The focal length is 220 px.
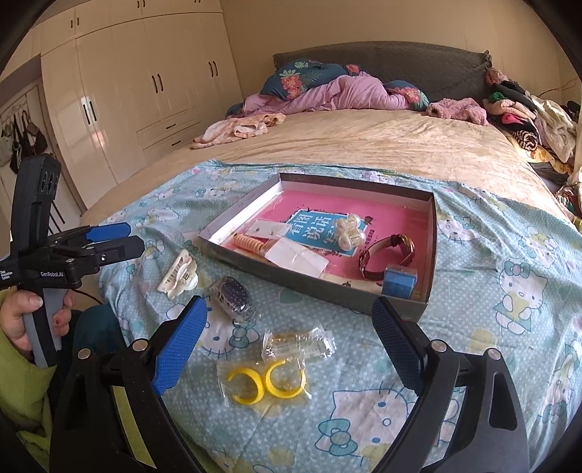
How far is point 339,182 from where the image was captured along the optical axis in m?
0.39

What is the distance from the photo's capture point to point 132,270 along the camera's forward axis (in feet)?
1.15

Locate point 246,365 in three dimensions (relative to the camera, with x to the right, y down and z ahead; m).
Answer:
(-0.039, 0.116, 0.180)

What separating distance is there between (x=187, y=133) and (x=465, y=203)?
8.532ft

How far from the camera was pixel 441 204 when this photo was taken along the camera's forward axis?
32.9cm

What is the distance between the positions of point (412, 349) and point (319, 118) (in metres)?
1.28

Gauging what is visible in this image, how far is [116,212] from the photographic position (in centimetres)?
57.0

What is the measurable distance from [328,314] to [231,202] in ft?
1.02

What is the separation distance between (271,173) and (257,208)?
0.585 ft

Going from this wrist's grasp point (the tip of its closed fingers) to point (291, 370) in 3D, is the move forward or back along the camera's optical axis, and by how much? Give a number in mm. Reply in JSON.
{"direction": "forward", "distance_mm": 50}

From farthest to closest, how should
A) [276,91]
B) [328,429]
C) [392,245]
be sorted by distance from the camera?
[276,91] > [392,245] > [328,429]

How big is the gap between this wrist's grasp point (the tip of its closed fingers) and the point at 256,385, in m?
0.10

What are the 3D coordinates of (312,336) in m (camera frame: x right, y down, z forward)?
(0.022, 0.092, 0.195)

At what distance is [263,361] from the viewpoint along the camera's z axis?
0.18 m

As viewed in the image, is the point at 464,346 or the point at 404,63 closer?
the point at 464,346

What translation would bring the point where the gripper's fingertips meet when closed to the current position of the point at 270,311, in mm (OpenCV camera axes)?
(-22, 45, 112)

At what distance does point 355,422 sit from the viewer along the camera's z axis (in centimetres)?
13.5

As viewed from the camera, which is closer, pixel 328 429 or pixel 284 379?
pixel 328 429

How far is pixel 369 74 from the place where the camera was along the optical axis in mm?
1471

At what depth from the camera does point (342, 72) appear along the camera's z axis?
129.3cm

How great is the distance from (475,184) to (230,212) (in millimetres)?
533

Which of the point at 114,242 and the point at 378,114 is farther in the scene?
the point at 378,114

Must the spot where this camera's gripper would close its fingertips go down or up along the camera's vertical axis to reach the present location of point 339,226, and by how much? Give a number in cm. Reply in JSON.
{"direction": "up", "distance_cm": 5.2}

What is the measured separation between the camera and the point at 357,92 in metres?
1.18

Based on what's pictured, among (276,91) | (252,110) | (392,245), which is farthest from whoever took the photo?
(252,110)

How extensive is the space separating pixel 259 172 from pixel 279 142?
293mm

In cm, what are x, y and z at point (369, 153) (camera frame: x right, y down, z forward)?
(22.5, -24.0, 56.7)
